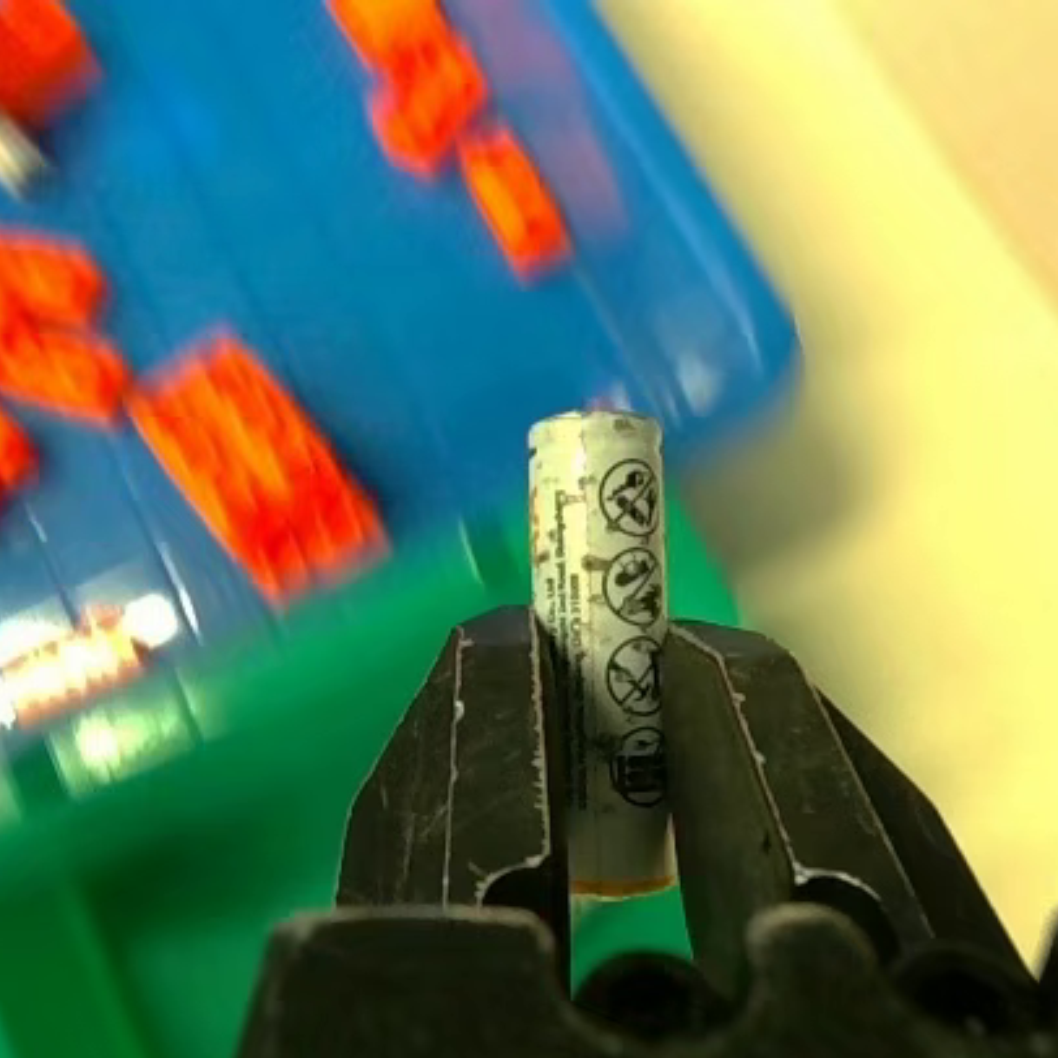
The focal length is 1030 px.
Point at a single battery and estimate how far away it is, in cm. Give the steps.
Position in the image: (598, 629)
Edges: (593, 413), (608, 894)
Span in the image = sqrt((608 - 593)^2 + (894 - 413)^2) = 481 px
Real span: about 4.8 cm
Depth = focal length * real span / span in the image = 1030 * 4.8 / 481 = 10.3 cm
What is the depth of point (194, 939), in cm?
22.9
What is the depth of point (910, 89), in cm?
29.1
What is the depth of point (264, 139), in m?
0.279
